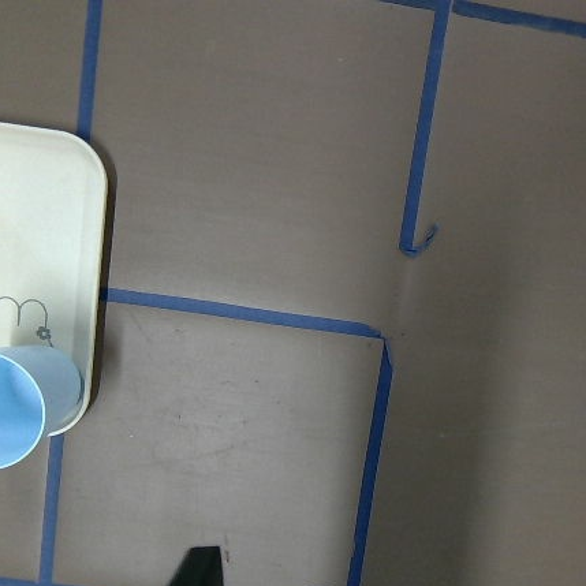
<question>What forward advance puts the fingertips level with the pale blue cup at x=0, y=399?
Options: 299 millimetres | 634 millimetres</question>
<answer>299 millimetres</answer>
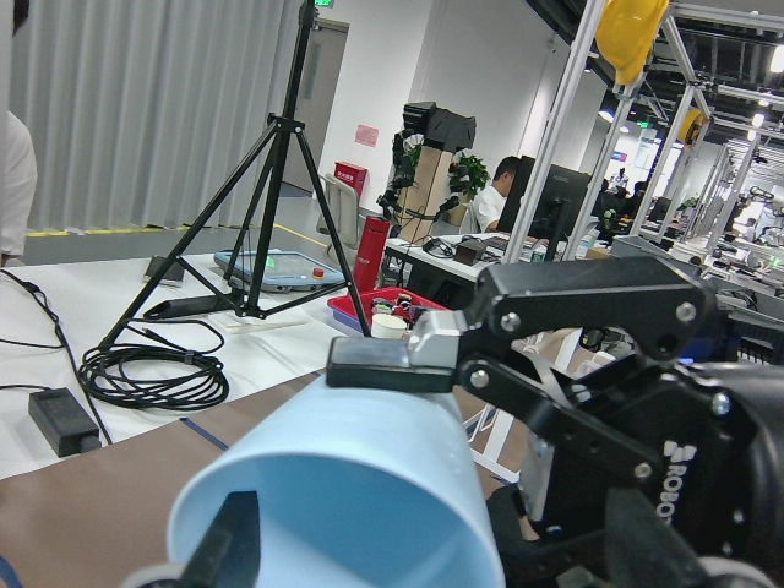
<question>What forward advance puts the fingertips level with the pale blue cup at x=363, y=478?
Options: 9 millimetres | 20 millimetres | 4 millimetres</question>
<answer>20 millimetres</answer>
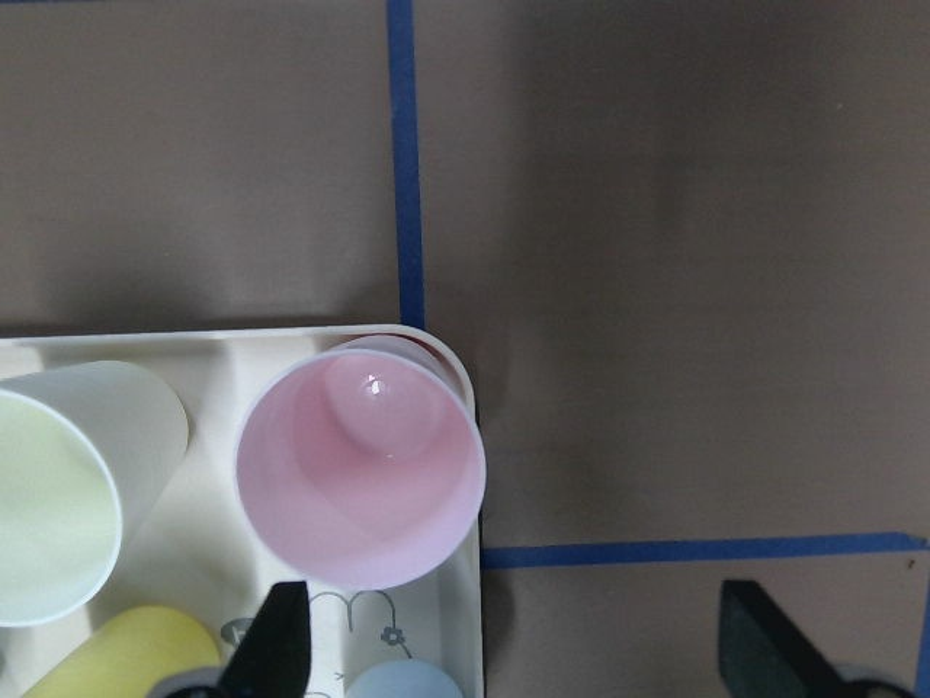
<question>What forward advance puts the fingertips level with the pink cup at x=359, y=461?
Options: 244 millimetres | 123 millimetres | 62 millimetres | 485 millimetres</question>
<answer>123 millimetres</answer>
